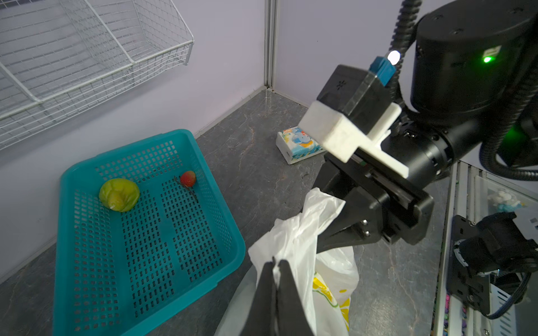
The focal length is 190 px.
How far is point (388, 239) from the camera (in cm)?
16.8
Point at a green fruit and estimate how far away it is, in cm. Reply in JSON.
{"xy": [119, 194], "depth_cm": 40.8}
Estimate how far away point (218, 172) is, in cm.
53.6
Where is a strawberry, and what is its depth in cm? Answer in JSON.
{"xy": [187, 178], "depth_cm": 48.0}
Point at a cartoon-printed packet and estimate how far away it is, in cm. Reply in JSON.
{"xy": [297, 142], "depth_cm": 53.6}
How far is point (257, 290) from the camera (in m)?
0.073
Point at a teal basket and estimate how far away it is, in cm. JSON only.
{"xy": [73, 180], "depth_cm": 38.8}
